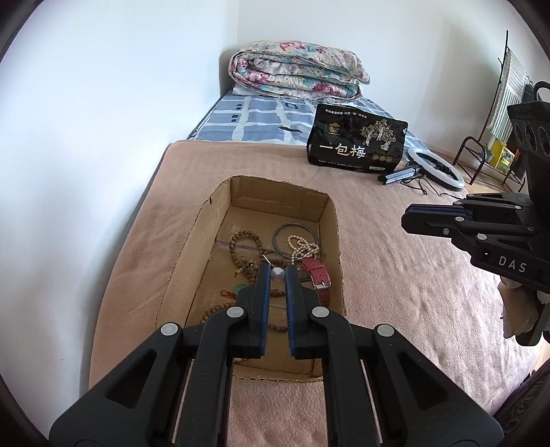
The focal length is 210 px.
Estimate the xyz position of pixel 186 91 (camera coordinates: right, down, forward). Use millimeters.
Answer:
(-269, -378, 518)

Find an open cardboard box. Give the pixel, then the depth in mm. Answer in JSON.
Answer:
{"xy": [248, 193], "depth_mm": 339}

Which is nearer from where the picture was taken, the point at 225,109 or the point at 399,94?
the point at 225,109

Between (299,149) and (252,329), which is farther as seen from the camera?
(299,149)

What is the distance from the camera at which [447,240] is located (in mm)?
352

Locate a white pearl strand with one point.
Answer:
[303,248]

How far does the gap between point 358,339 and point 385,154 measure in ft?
1.608

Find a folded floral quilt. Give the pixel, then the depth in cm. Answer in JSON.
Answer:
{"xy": [299, 71], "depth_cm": 88.0}

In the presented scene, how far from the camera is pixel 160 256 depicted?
0.276 m

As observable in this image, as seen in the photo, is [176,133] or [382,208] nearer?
[382,208]

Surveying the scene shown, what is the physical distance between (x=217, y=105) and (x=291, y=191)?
743mm

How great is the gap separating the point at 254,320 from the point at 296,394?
7.30 inches

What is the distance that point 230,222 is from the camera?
32.7 cm

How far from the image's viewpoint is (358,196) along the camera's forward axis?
421mm

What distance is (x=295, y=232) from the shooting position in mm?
330

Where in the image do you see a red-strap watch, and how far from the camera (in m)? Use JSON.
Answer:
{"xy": [318, 275], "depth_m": 0.220}

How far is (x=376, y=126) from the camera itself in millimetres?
411

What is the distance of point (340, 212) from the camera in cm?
38.1

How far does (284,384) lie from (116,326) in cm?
22.1

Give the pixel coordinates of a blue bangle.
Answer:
(292, 229)

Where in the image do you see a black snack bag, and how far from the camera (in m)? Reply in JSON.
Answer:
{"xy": [358, 141], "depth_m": 0.440}

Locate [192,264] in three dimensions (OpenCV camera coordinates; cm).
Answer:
(-9.9, 5.7, 23.6)

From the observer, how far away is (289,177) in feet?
1.454
